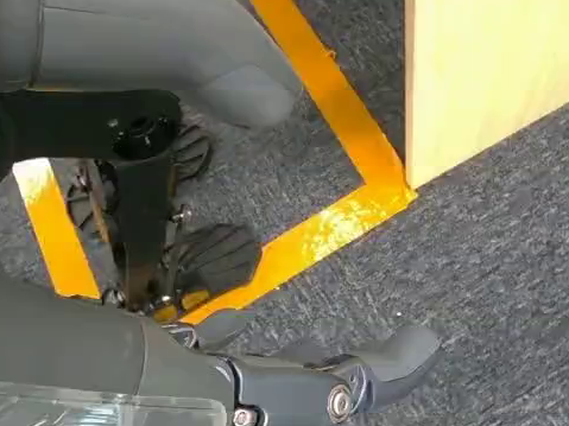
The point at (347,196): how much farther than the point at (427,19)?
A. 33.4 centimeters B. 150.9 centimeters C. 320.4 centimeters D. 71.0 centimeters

A

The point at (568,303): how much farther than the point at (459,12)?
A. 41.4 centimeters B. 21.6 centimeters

B

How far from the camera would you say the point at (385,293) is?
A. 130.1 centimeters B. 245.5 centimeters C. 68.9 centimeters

C

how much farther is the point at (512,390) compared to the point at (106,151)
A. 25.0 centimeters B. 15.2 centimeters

A

